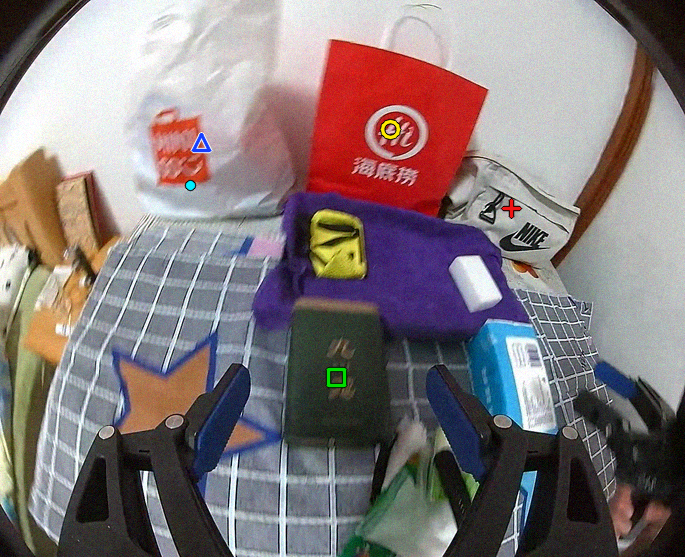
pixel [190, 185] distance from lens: 0.271 meters
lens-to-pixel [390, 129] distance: 0.300 meters
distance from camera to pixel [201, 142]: 0.226 meters
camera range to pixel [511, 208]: 0.376 meters
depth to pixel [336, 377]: 0.188 meters
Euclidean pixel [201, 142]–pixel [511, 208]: 0.484 meters
